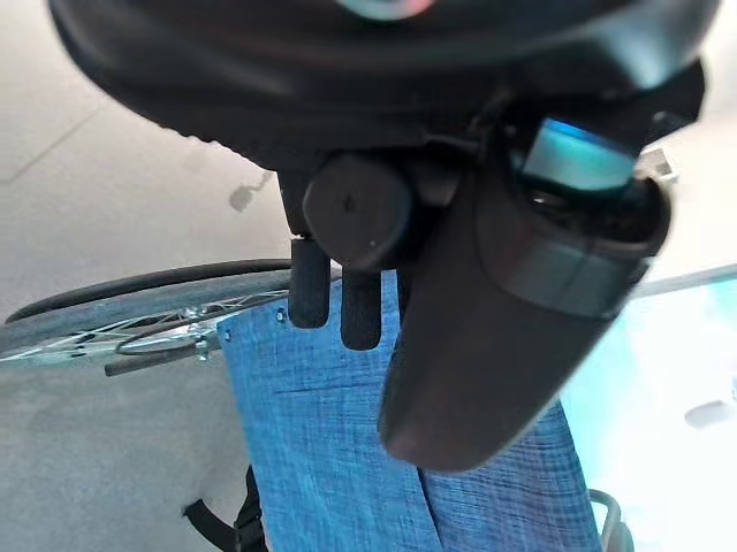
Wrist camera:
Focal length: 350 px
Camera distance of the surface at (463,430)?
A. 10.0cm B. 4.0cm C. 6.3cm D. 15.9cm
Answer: C.
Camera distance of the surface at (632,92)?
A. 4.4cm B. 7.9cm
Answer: A.
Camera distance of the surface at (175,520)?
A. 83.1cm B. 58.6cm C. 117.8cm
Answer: B.
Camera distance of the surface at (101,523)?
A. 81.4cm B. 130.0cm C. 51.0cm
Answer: C.
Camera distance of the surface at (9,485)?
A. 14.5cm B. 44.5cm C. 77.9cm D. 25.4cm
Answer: B.
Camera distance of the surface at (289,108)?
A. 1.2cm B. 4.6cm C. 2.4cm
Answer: B.
